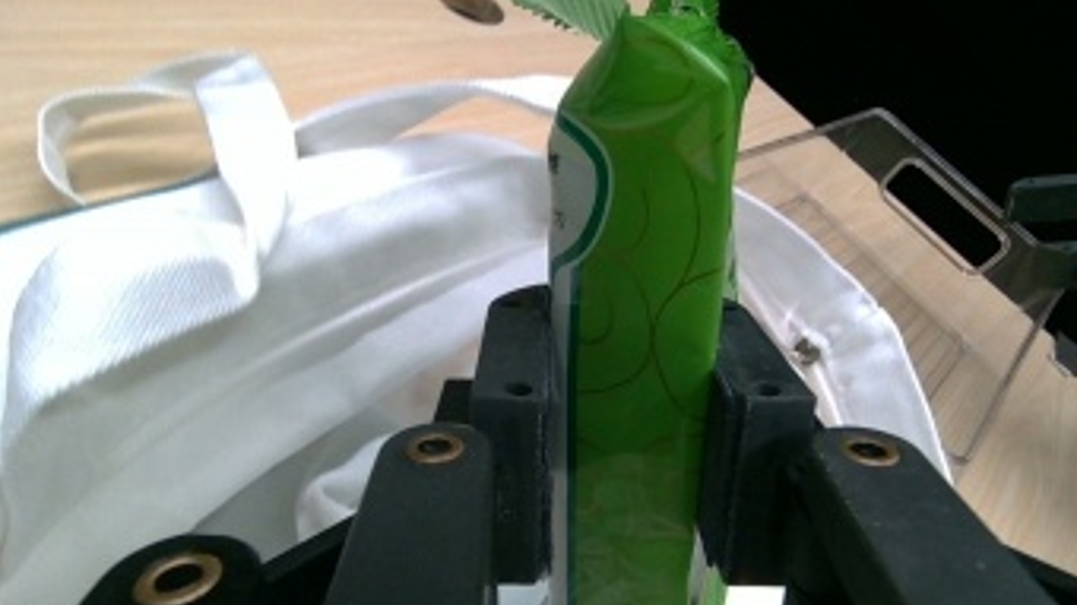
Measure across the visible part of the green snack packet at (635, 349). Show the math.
Real size ≈ 2.0 cm
Edges: (558, 346), (713, 353)
Size in pixels = √((713 − 558)² + (353 − 346)²) = 155 px
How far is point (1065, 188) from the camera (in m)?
0.349
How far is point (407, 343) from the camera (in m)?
0.203
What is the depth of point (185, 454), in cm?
15.6
